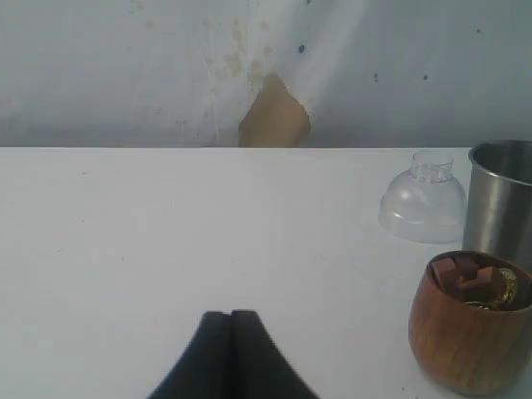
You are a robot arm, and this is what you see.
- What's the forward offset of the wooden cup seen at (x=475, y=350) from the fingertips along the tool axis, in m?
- 0.141 meters ahead.
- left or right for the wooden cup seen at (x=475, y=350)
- I'd say right.
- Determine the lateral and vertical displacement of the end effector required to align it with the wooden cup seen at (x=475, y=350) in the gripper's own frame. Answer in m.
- Move the gripper 0.151 meters to the right and 0.108 meters down.
